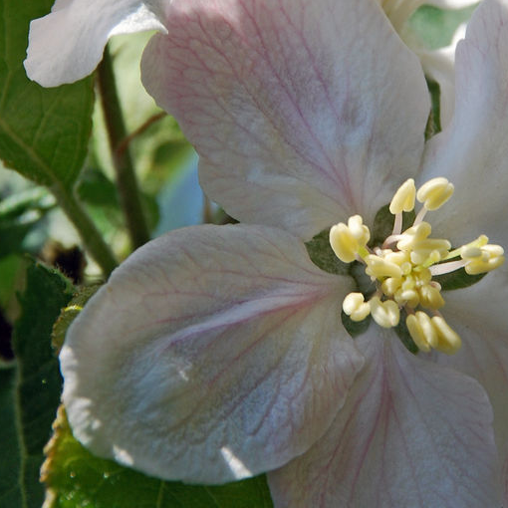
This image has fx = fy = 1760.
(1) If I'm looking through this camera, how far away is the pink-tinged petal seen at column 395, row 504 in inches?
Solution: 4.3
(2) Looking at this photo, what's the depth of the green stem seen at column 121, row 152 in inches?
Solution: 5.2
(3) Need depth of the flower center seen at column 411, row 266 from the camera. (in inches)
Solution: 4.4
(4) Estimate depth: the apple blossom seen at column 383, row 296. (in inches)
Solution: 4.5
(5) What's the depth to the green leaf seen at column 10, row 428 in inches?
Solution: 4.6
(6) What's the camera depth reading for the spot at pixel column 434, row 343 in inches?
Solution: 4.3
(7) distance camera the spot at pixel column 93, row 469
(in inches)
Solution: 4.0
